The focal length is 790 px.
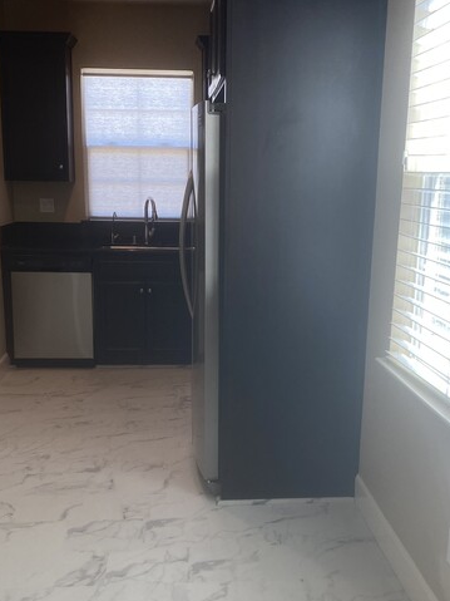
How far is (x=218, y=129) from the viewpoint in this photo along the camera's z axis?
130 inches

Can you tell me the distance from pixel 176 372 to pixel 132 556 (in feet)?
9.40

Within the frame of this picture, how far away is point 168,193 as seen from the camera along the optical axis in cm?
634

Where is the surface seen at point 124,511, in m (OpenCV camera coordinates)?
(-0.43, 0.91, 3.36)

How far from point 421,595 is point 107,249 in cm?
379

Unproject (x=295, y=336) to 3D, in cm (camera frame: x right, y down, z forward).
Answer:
(30, 15, 333)

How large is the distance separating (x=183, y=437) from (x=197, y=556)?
1.43 meters

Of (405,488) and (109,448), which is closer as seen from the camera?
(405,488)

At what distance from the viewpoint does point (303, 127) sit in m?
3.20

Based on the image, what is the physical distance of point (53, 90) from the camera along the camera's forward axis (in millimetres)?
5852

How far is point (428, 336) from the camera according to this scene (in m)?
2.65

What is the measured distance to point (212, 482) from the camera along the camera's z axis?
138 inches

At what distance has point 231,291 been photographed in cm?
326

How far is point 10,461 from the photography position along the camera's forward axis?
3974mm

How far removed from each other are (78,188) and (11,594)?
4061 mm

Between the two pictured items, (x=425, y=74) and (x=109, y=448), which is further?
(x=109, y=448)

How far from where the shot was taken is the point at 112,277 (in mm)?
5749

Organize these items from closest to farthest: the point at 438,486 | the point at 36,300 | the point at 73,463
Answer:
the point at 438,486 < the point at 73,463 < the point at 36,300

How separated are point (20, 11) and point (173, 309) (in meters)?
2.43

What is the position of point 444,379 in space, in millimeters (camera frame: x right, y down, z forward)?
(690, 249, 2467)

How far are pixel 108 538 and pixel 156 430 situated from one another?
54.5 inches

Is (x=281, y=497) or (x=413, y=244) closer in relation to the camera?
(x=413, y=244)

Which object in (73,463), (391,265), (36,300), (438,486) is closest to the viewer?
(438,486)
